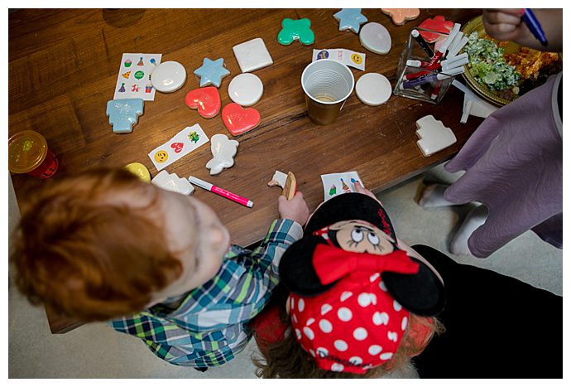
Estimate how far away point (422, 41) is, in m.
0.906
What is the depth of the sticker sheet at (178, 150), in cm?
92.2
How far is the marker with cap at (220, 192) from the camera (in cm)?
88.6
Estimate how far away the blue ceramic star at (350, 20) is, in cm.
101.1
